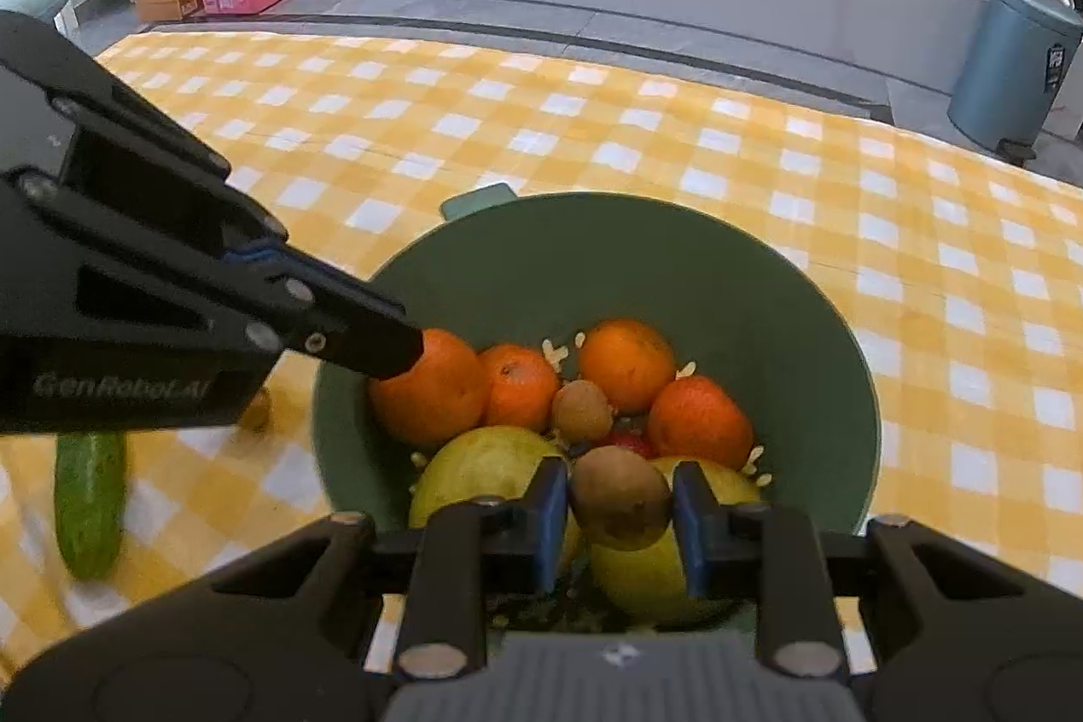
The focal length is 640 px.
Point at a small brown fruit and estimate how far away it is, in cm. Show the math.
Location: (581, 410)
Edge pixels: (552, 414), (612, 410)
Size in the image = √((612 − 552)² + (414 − 410)²) = 60 px
Real size ≈ 2.5 cm
Depth = focal length × real size ÷ size in the image = 640 × 2.5 ÷ 60 = 26.7 cm
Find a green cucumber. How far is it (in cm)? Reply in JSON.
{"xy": [90, 502], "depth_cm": 20.5}
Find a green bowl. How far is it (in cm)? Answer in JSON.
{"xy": [598, 254], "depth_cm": 28.6}
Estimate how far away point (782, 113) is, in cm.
49.9
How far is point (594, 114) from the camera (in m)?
0.470
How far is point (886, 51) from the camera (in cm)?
146.3
